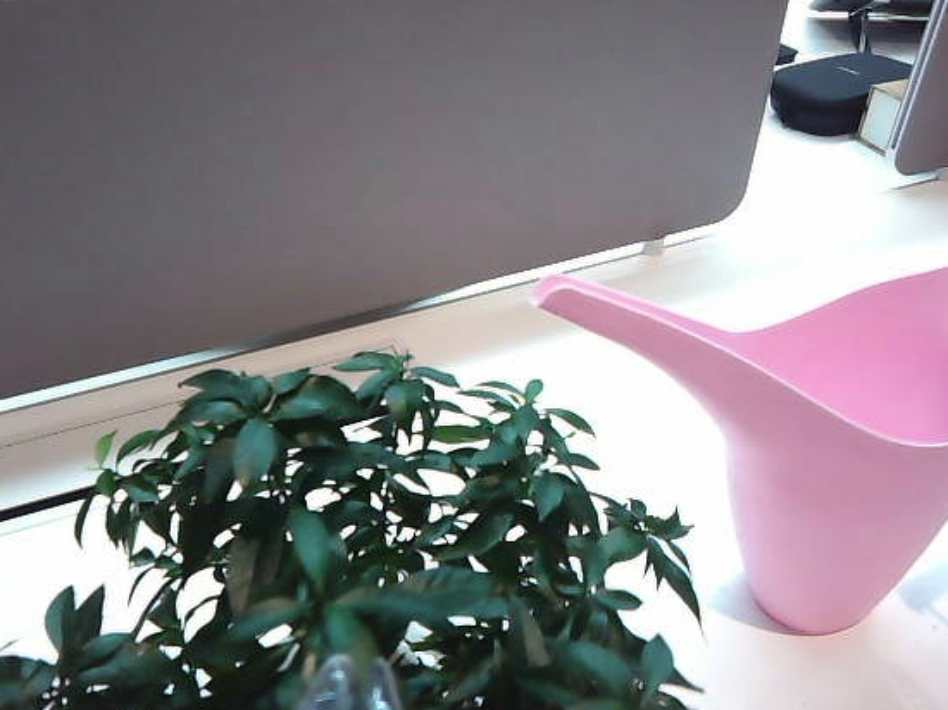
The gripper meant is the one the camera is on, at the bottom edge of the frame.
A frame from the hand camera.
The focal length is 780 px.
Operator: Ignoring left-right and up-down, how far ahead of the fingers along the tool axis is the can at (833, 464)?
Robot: About 26 cm.
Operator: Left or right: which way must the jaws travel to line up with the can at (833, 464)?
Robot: Right.
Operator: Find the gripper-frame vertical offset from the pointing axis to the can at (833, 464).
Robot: 15 cm down.
